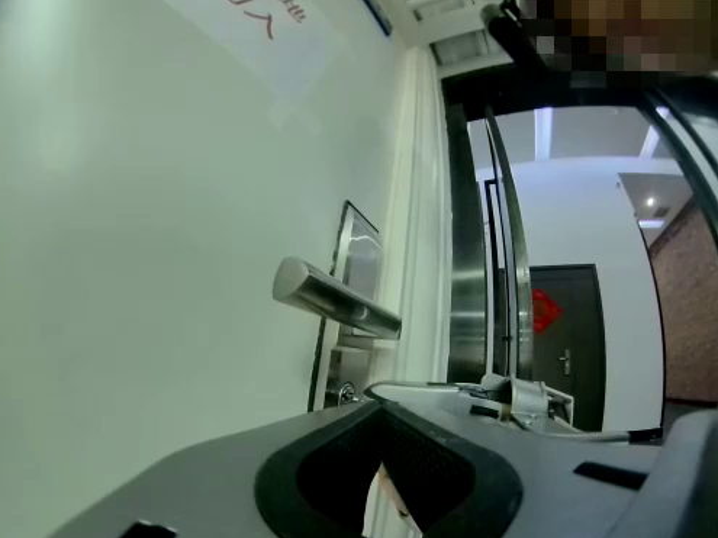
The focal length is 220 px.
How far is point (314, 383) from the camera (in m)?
0.179
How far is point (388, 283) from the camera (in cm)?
27.1
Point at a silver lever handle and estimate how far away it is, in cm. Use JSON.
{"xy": [305, 289], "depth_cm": 9.3}
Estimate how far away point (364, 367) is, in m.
0.225
